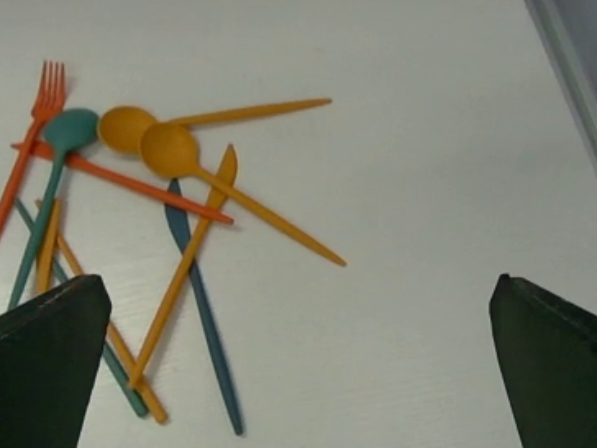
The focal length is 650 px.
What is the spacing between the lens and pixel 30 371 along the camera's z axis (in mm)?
109

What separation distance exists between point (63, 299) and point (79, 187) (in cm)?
36.8

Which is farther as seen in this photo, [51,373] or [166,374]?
[166,374]

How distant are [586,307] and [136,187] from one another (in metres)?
0.319

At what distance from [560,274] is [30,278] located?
1.189 feet

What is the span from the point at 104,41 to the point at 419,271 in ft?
1.020

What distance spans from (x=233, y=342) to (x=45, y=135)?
8.36 inches

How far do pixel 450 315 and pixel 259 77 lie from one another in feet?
0.754

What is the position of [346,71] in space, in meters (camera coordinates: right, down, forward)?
(0.038, -0.119, 0.502)

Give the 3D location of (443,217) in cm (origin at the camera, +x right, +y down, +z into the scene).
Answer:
(10.2, -0.5, 45.5)

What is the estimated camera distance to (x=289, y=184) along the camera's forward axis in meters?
0.468

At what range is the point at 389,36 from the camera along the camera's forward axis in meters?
0.513

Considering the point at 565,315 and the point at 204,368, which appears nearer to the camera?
the point at 565,315

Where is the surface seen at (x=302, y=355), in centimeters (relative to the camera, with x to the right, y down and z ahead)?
(0.3, 8.5, 42.3)

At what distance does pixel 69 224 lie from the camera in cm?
46.2

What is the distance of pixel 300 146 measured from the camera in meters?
0.479

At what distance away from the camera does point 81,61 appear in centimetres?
51.4

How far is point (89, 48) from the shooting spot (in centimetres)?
51.8

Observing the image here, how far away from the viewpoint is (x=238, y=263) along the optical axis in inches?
17.62

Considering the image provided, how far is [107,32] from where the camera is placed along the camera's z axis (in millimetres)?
523

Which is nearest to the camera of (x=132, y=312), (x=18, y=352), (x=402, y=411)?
(x=18, y=352)

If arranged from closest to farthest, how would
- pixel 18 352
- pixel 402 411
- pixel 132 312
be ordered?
pixel 18 352 < pixel 402 411 < pixel 132 312

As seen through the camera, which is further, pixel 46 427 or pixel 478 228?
pixel 478 228
